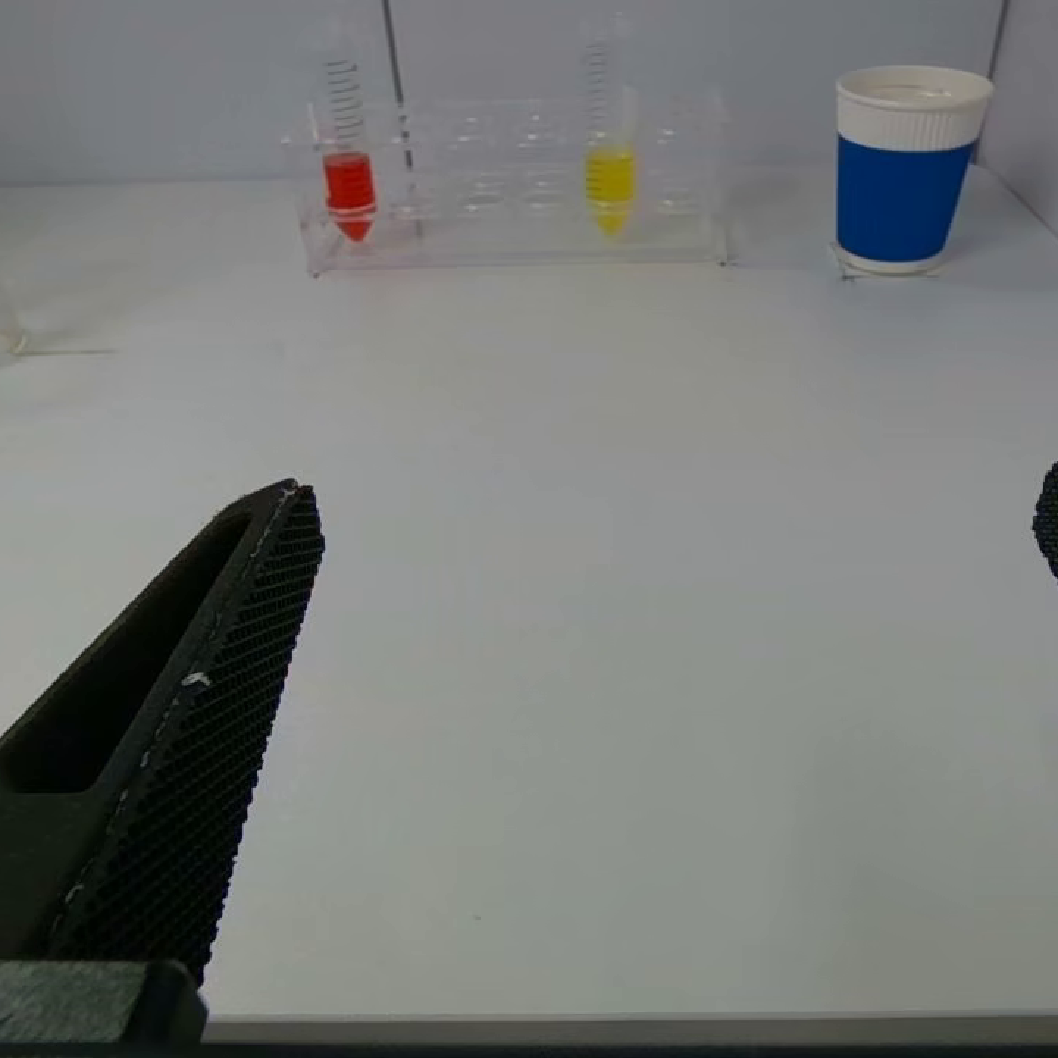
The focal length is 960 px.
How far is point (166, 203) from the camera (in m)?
0.649
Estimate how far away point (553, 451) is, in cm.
39.6
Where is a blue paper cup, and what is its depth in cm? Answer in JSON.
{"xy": [914, 108], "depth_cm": 45.6}
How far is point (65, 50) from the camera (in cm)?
63.6
